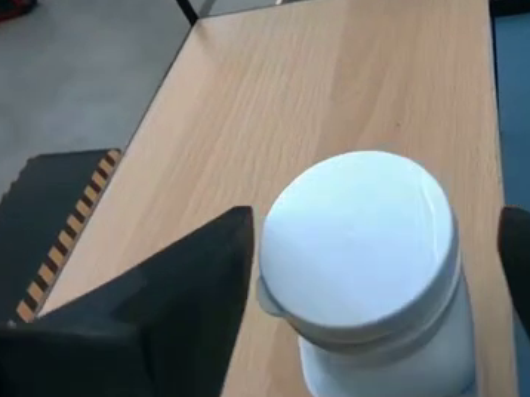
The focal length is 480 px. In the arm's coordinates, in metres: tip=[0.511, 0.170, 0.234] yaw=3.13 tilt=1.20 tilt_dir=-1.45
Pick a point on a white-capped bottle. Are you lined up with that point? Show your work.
White-capped bottle: at (360, 265)
Spot straight below the gripper: (433, 351)
Error right in the picture ≈ -0.002 m
Error up in the picture ≈ -0.018 m, after correcting for the viewing angle (in raw pixels, the point is above the landing spot)
Picture right, in the arm's axes = (cos(yaw), sin(yaw)) = (cos(3.13), sin(3.13)) = (-1.000, 0.012)
Picture up, in the arm's axes = (-sin(yaw), cos(yaw)) = (-0.012, -1.000)
Move = error right × picture right + error up × picture up = -0.002 × (-1.000, 0.012) + (-0.018) × (-0.012, -1.000) = (0.002, 0.018) m
Target = tip + move = (0.511, 0.170) + (0.002, 0.018) = (0.513, 0.188) m
Length of the move = √(0.002² + 0.018²) = 0.018 m
Lined up (within 0.02 m)? 0.018 < 0.02, so yes
